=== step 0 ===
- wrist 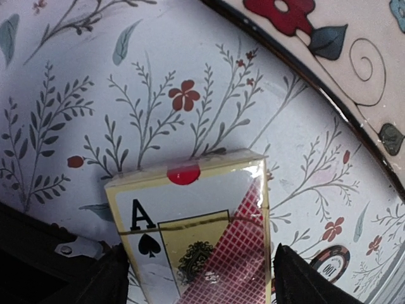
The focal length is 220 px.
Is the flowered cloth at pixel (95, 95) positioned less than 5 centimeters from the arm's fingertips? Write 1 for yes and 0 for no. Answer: 0
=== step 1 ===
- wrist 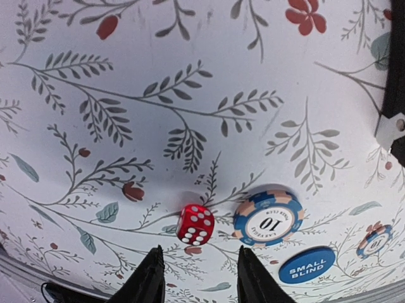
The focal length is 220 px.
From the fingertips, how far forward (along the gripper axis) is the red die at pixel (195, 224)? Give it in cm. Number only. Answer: 1.4
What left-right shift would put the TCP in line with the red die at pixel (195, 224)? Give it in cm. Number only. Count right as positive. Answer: -0.3
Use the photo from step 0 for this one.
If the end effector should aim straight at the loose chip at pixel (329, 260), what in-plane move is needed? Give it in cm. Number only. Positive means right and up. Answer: +8.9, -3.2
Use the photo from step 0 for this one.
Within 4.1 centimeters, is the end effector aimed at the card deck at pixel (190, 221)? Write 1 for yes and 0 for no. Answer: 1
